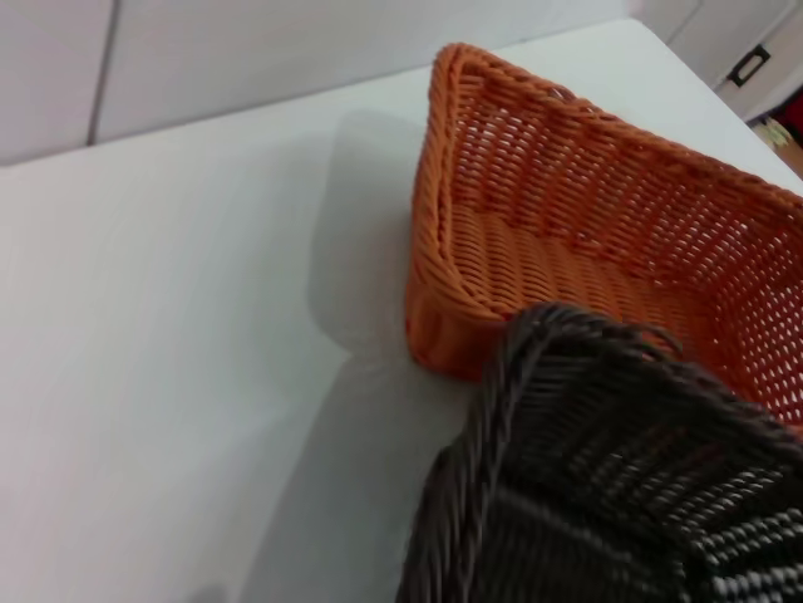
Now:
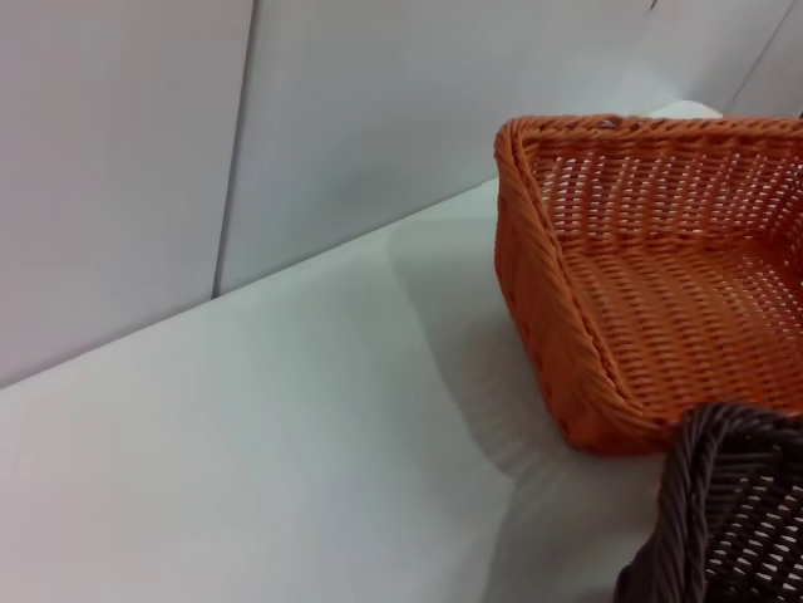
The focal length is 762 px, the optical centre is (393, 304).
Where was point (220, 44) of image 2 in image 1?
out of view
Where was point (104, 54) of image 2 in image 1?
out of view
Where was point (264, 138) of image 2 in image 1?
out of view
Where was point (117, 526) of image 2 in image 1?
out of view
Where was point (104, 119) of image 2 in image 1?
out of view
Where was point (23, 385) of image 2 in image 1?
out of view
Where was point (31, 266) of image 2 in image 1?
out of view
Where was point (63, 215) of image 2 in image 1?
out of view
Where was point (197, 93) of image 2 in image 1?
out of view
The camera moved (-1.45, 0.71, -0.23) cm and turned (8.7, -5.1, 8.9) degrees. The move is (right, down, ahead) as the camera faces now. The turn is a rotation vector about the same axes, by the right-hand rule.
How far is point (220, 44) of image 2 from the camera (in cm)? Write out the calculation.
Same point in image 1: out of view, so can't triangulate
Depth ≈ 36.8 cm
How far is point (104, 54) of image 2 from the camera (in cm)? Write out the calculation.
Same point in image 1: out of view, so can't triangulate
Depth ≈ 32.8 cm
